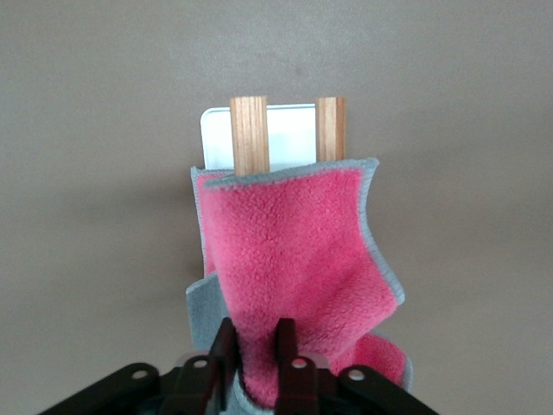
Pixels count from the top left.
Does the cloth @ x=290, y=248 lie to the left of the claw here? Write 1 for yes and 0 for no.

0

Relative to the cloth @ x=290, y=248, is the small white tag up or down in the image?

up

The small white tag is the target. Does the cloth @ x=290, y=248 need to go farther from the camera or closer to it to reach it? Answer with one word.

farther

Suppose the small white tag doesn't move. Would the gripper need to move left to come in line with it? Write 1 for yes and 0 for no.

0

